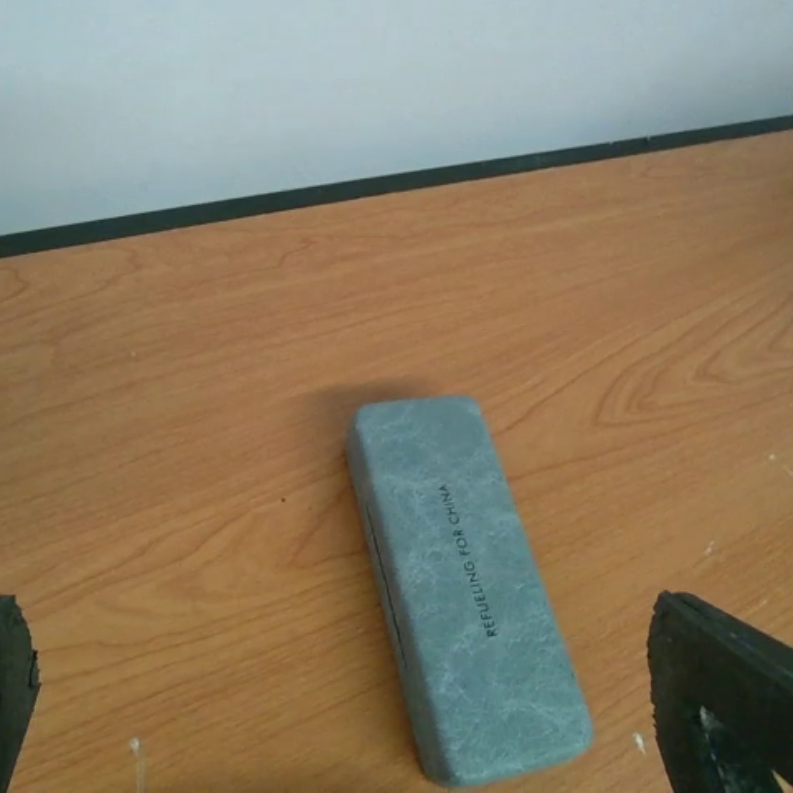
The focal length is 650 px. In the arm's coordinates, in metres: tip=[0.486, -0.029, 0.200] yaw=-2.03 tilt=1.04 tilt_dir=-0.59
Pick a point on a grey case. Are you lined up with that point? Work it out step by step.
Grey case: at (496, 709)
Going straight down, the gripper lands at: (233, 753)
Error right in the picture ≈ 0.095 m
Error up in the picture ≈ 0.013 m
Picture right, in the arm's axes = (cos(yaw), sin(yaw)) = (cos(-2.03), sin(-2.03)) = (-0.443, -0.896)
Picture up, in the arm's axes = (-sin(yaw), cos(yaw)) = (0.896, -0.443)
Move = error right × picture right + error up × picture up = 0.095 × (-0.443, -0.896) + 0.013 × (0.896, -0.443) = (-0.030, -0.091) m
Goal = tip + move = (0.486, -0.029) + (-0.030, -0.091) = (0.456, -0.120) m
Length of the move = √((-0.030)² + (-0.091)²) = 0.096 m
Lined up (within 0.02 m)? 0.096 ≥ 0.02, so no
